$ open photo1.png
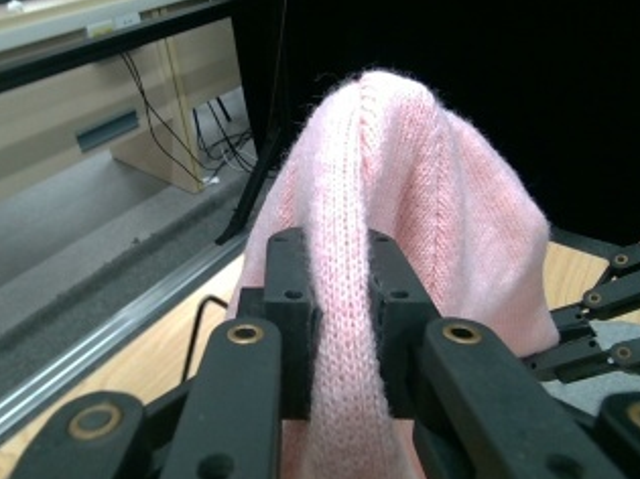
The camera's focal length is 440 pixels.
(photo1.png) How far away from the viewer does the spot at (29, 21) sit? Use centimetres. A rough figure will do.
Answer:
~99 cm.
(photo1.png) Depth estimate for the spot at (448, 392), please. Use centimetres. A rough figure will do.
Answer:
~7 cm.
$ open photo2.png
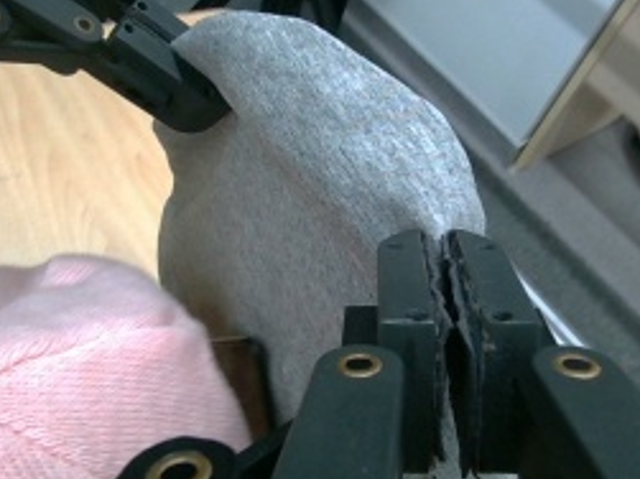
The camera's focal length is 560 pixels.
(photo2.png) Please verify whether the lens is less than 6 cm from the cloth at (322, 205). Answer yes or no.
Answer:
No.
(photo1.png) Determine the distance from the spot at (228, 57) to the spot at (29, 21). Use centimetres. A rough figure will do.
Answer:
~69 cm.
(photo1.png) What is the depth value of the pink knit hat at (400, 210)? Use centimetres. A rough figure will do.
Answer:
~13 cm.
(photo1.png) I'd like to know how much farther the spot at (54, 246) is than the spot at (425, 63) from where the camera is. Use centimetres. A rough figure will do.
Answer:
~21 cm.
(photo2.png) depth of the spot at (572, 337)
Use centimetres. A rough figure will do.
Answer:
~118 cm.
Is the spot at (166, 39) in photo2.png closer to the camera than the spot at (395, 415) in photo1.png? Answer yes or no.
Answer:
No.
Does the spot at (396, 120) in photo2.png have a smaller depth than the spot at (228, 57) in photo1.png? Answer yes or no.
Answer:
Yes.
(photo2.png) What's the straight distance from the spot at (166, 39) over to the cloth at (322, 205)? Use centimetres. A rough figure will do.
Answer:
~9 cm.
